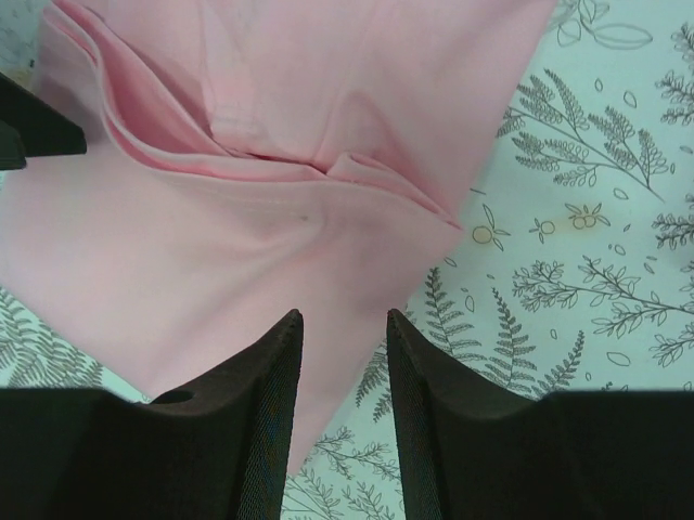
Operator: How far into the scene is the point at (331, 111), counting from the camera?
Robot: about 7.4 inches
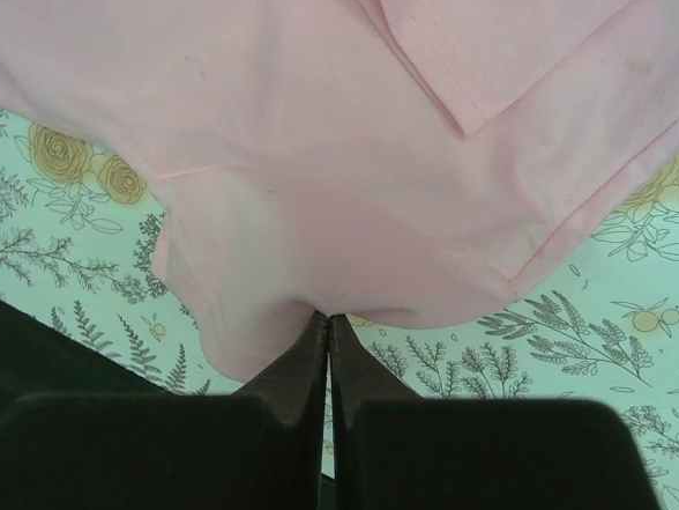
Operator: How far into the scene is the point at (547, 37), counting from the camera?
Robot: about 7.4 inches
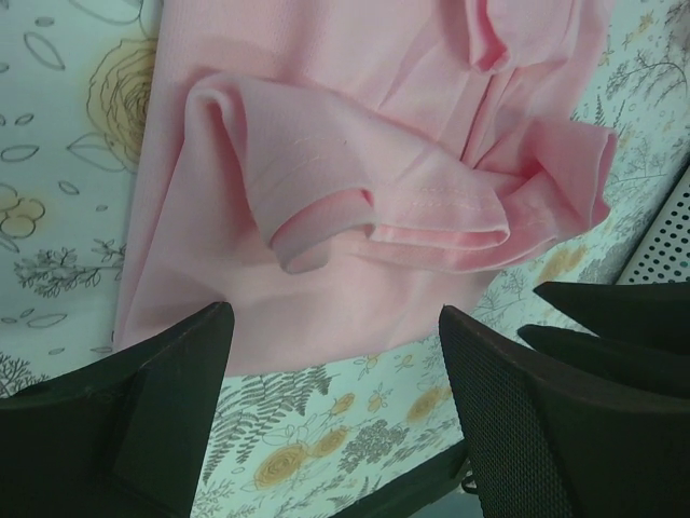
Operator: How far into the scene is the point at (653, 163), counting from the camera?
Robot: about 15.9 inches
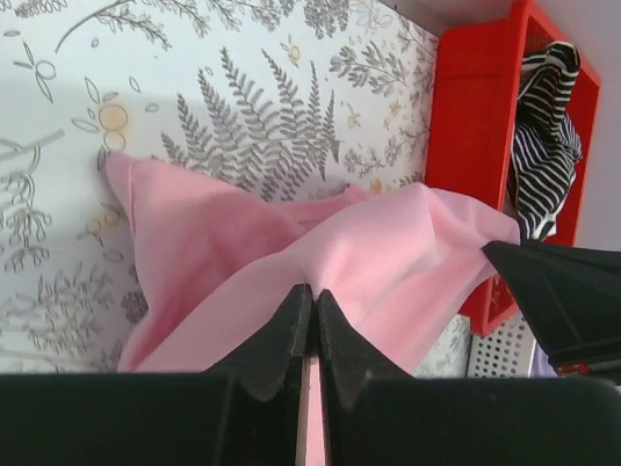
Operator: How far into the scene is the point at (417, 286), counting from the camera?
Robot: about 10.9 inches
